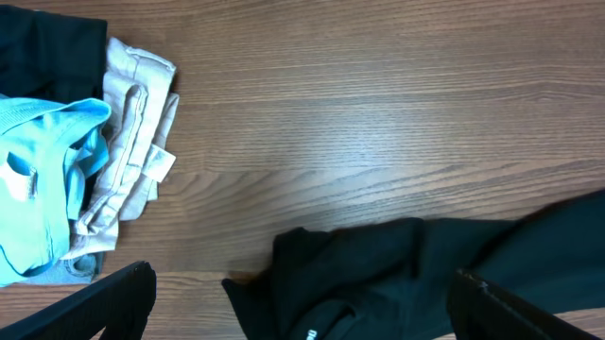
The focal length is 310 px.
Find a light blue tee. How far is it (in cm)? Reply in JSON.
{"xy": [53, 146], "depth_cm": 25.3}
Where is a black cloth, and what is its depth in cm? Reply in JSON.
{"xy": [354, 283], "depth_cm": 37.1}
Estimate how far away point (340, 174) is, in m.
0.388
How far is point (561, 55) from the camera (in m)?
0.394
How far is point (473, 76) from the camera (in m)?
0.393
